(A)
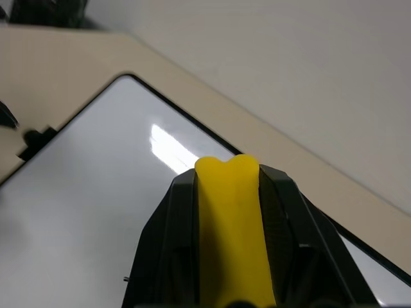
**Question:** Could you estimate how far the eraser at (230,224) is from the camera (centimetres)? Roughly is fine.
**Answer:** 9

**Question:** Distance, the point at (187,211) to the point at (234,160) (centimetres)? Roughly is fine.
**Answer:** 4

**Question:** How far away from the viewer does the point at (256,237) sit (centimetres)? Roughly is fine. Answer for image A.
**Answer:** 8

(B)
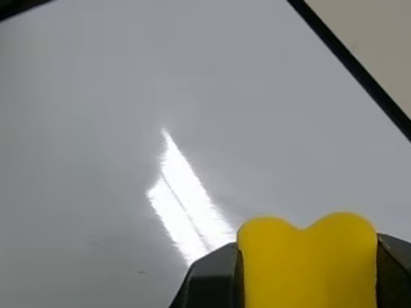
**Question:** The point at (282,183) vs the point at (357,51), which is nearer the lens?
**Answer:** point at (282,183)

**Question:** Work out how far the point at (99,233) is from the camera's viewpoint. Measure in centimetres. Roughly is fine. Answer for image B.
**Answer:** 14

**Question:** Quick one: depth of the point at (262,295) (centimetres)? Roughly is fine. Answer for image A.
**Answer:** 8

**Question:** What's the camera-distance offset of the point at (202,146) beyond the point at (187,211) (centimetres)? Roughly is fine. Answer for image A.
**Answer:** 10

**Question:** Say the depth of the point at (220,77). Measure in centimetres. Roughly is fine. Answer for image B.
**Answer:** 16

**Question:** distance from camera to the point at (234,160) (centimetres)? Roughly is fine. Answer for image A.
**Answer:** 10

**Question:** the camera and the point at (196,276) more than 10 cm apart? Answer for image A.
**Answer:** No

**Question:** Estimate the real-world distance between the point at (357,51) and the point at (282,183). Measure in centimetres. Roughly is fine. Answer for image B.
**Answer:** 5

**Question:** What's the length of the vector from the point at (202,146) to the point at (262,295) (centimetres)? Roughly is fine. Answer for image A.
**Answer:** 11

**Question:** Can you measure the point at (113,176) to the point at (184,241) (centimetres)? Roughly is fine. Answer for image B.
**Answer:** 3

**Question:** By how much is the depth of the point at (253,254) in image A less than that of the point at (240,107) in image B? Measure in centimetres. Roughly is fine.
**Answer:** 7

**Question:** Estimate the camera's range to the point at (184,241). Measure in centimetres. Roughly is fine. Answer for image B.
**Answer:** 13

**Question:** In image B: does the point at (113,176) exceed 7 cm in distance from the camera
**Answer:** Yes

